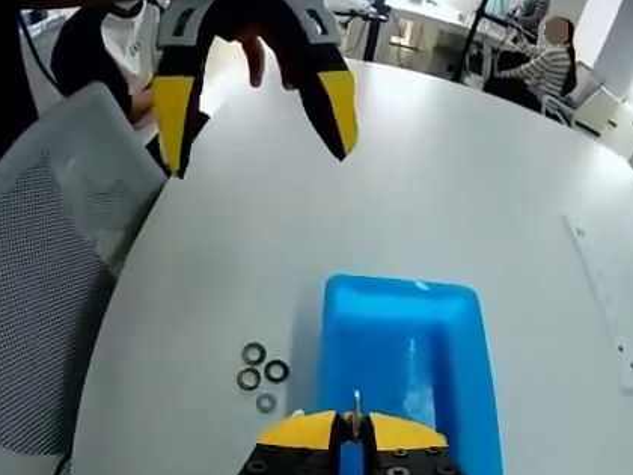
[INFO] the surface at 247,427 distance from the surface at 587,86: 2.370 m
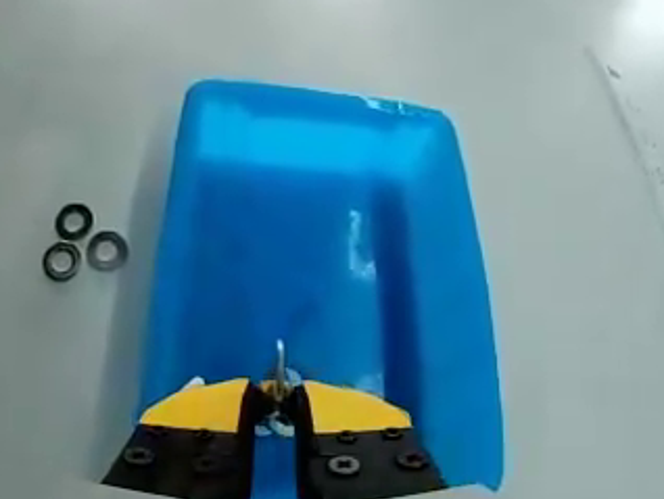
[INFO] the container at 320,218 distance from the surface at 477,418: 0.119 m
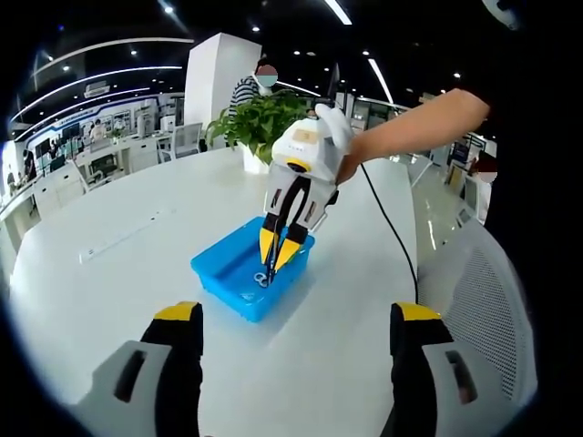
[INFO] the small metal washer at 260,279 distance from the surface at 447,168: 5.854 m
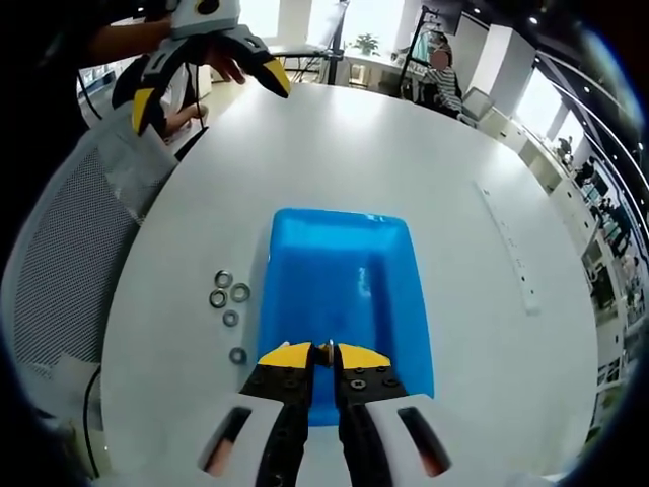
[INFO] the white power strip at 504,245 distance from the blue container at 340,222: 0.314 m
